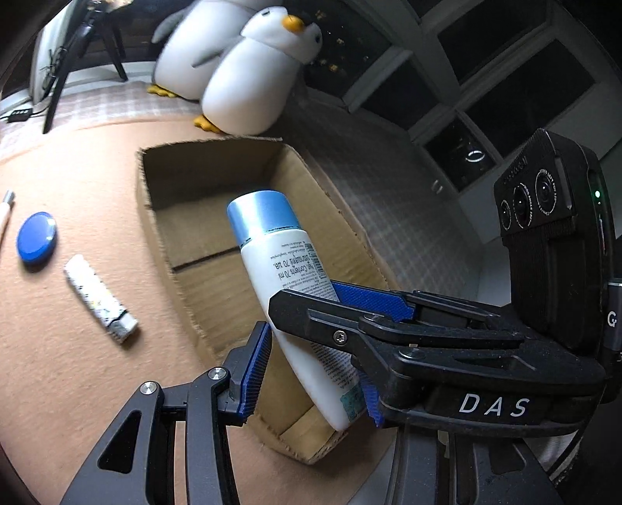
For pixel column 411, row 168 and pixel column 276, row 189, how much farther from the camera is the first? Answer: 21.9 inches behind.
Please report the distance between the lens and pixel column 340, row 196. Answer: Pixel column 340, row 196 sits about 16.4 inches away.
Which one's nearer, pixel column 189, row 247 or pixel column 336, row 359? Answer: The closer one is pixel column 336, row 359.
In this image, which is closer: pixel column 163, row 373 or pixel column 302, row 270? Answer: Pixel column 302, row 270, I think.
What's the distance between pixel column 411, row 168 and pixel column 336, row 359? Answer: Roughly 36.8 inches.
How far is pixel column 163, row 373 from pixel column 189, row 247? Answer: It's about 4.7 inches.
